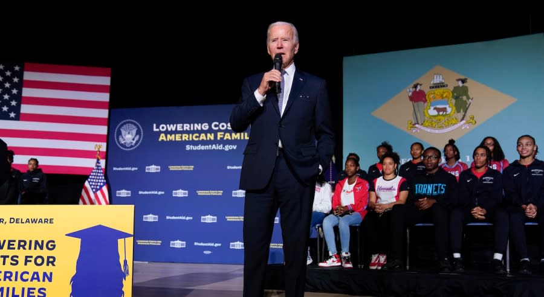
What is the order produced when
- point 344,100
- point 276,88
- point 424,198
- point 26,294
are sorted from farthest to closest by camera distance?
point 344,100 > point 424,198 > point 26,294 > point 276,88

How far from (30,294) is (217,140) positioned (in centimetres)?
459

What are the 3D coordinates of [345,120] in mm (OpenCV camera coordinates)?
(946, -362, 6520)

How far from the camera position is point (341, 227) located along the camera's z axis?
459 centimetres

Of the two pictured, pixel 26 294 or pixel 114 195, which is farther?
pixel 114 195

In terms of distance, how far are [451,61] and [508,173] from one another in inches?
83.0

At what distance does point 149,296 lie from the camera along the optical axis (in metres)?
3.64

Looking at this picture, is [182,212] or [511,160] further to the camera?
[182,212]

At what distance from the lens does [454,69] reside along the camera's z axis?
6.08m

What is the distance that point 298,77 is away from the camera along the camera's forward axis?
1987 mm

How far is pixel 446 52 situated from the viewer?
6113 mm

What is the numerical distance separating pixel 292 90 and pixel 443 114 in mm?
4601

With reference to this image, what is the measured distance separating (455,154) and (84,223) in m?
3.98

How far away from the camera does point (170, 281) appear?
15.1ft

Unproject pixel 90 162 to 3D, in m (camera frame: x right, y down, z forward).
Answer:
(-2.55, 0.20, 7.13)

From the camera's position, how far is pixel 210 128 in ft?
22.7

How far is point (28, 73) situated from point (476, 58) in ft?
19.6

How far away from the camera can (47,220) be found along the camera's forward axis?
7.89ft

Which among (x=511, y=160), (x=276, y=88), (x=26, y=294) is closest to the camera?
(x=276, y=88)

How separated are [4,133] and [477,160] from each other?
6041 mm

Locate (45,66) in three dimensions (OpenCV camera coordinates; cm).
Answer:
(-323, -117, 721)

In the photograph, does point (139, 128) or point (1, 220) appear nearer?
point (1, 220)

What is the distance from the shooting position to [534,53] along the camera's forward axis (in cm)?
564
